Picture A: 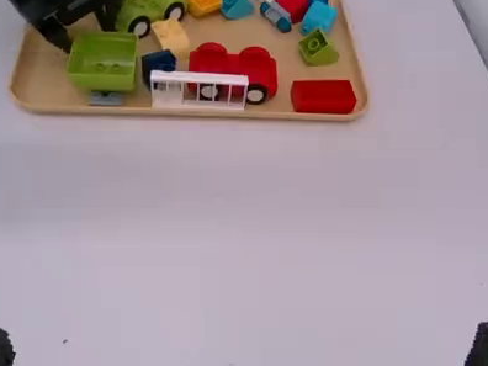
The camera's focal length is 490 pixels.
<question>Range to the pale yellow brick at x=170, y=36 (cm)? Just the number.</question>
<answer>53.5</answer>
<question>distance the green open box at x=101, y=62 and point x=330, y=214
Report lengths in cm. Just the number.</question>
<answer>27.8</answer>
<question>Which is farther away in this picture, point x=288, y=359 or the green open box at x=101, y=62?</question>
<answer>green open box at x=101, y=62</answer>
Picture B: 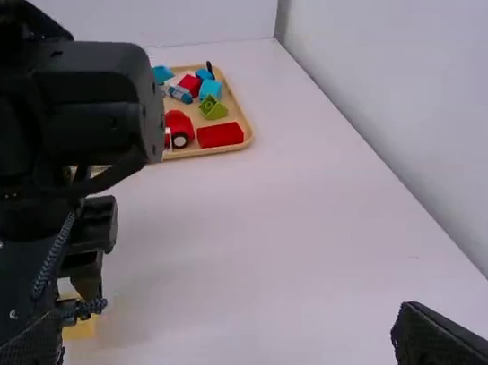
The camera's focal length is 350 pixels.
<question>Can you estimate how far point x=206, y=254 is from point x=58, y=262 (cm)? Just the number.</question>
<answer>19.4</answer>
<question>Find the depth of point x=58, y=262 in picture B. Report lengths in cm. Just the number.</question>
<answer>22.0</answer>
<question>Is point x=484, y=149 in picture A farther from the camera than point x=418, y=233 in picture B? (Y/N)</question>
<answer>Y.</answer>
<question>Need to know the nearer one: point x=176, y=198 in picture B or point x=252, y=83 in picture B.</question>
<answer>point x=176, y=198 in picture B</answer>
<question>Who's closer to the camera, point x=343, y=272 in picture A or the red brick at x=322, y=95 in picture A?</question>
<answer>point x=343, y=272 in picture A</answer>
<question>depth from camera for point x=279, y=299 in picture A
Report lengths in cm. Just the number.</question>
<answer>40.5</answer>
